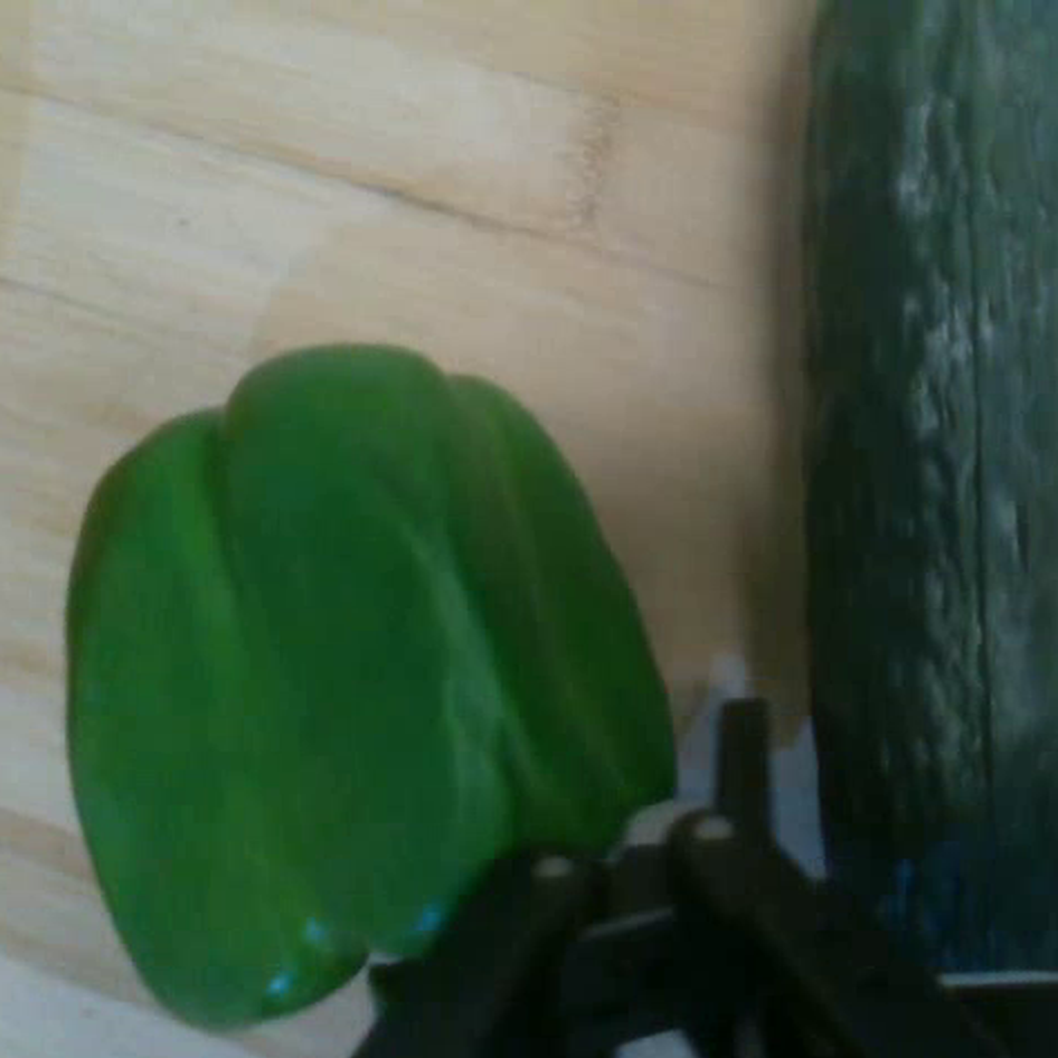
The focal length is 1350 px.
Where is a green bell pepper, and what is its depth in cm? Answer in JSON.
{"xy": [363, 676], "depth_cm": 15.9}
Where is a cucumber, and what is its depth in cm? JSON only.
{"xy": [949, 112], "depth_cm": 15.9}
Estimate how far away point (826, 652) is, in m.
0.173
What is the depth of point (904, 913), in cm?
16.9
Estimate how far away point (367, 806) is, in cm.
15.8
